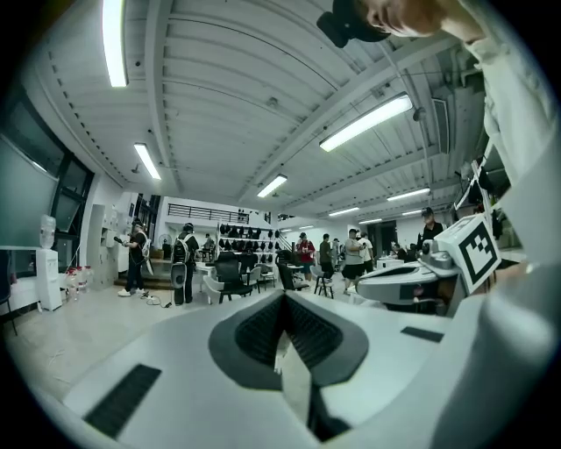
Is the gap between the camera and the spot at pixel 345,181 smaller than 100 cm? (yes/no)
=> No.
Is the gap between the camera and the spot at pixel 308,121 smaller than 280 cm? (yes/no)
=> Yes.
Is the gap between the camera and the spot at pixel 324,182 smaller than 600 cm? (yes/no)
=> Yes.
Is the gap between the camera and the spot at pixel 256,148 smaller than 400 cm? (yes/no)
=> Yes.
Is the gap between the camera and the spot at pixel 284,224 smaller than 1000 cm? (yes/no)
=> Yes.
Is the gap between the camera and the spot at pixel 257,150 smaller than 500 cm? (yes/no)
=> Yes.
